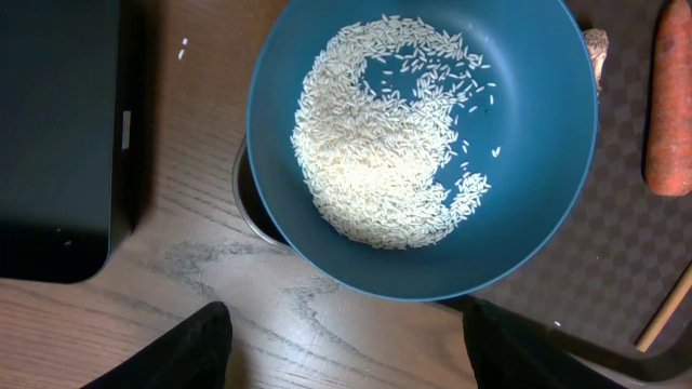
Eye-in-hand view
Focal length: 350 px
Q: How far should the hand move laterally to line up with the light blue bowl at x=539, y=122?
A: I'd say 12.5cm to the right.
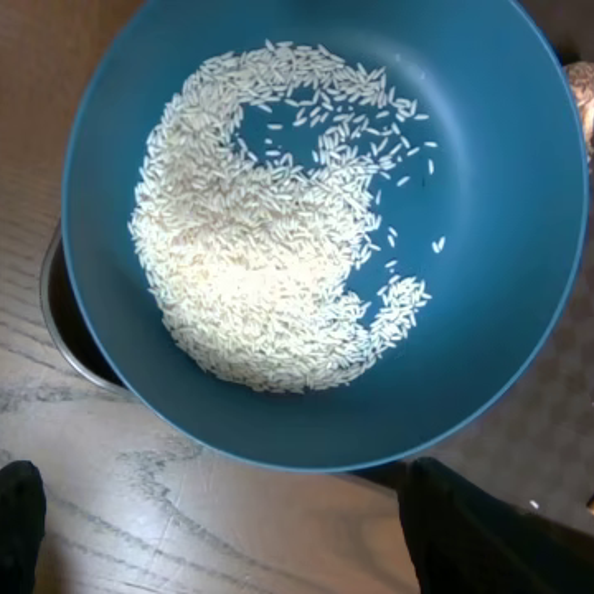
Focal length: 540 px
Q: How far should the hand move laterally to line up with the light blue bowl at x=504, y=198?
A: I'd say 12.2cm to the right.
